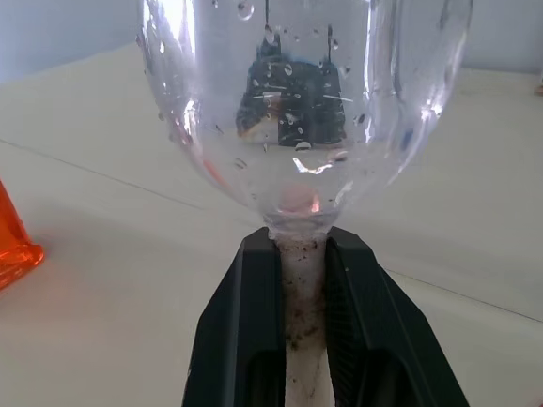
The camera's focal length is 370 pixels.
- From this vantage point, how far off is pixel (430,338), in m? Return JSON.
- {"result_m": 0.063}
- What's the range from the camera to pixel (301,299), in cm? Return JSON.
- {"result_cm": 7.9}
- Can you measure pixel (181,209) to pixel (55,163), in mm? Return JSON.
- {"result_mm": 138}
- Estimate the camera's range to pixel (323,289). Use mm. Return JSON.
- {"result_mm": 80}
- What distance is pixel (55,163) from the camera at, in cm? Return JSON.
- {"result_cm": 29.1}
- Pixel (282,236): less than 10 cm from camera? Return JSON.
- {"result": true}
